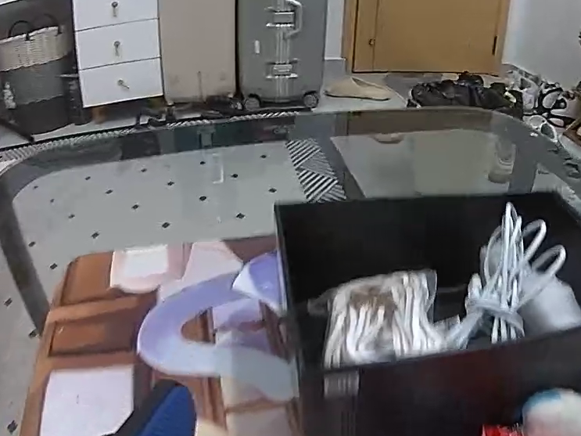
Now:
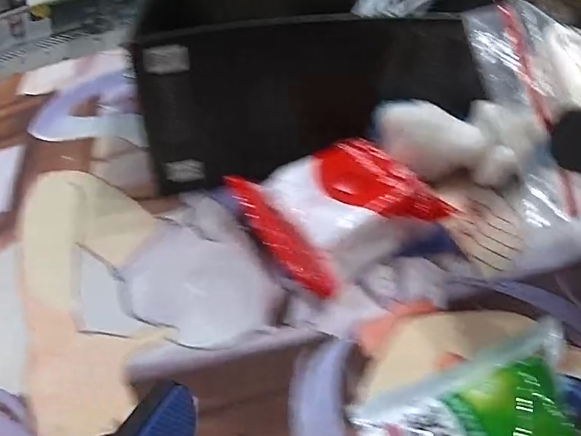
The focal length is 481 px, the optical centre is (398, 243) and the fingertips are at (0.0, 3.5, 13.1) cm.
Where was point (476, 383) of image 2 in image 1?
out of view
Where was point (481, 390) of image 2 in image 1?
out of view
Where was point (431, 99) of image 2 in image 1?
[572, 384]
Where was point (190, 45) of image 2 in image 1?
[363, 371]
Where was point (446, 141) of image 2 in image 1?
out of view
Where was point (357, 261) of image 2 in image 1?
out of view
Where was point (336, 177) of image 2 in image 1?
out of view
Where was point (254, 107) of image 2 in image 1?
[414, 410]
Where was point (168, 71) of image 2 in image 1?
[339, 388]
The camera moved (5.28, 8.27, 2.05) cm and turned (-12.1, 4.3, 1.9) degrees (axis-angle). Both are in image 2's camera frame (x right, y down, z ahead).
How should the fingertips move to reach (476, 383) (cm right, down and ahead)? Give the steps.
Match in image 1: out of view, so can't triangulate
Estimated depth ≈ 14.3 cm
Right of the camera ≈ 2.4 cm
Down from the camera ≈ 4.3 cm
Offset = (right, down, depth) − fingertips = (2.4, 4.3, 14.3) − (0.0, 3.5, 13.1) = (2.4, 0.8, 1.2) cm
Between the fingers? maybe
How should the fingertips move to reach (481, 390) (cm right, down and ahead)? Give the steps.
Match in image 1: out of view, so can't triangulate
Estimated depth ≈ 14.1 cm
Right of the camera ≈ 2.5 cm
Down from the camera ≈ 4.5 cm
Offset = (right, down, depth) − fingertips = (2.5, 4.5, 14.1) − (0.0, 3.5, 13.1) = (2.5, 1.0, 1.0) cm
Between the fingers? maybe
